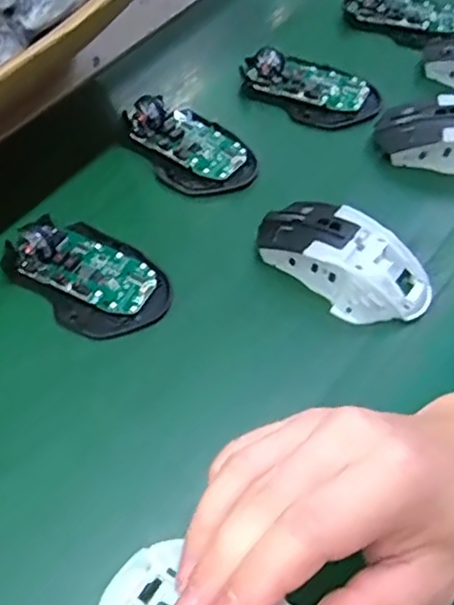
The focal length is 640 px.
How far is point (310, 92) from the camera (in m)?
0.52
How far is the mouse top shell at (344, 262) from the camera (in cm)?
42.1
